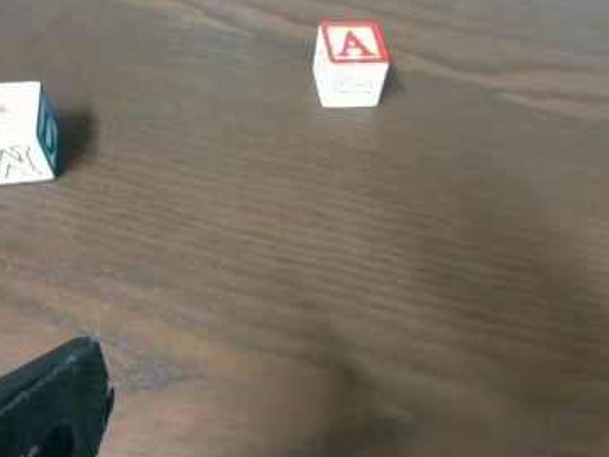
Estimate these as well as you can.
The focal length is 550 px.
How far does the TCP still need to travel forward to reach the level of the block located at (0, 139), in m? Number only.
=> 0.118
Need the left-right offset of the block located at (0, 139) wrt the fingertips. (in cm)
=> left by 13.6
